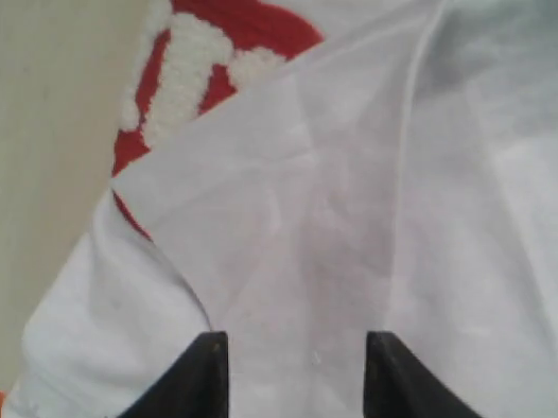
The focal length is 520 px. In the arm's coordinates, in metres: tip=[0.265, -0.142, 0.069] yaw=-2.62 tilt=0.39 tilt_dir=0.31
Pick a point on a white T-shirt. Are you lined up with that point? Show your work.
White T-shirt: pixel (304, 233)
Spot straight below the gripper: (351, 300)
Error right in the image ≈ -0.015 m
Error up in the image ≈ 0.019 m
Image right, in the arm's axes = (cos(yaw), sin(yaw)) = (cos(-2.62), sin(-2.62)) = (-0.867, -0.498)
Image up, in the arm's axes = (-sin(yaw), cos(yaw)) = (0.498, -0.867)
Move = error right × image right + error up × image up = -0.015 × (-0.867, -0.498) + 0.019 × (0.498, -0.867) = (0.022, -0.009) m
Target = tip + move = (0.265, -0.142) + (0.022, -0.009) = (0.287, -0.151) m
Distance to move = √(0.022² + (-0.009)²) = 0.024 m
Lined up (within 0.02 m)? 0.024 ≥ 0.02, so no
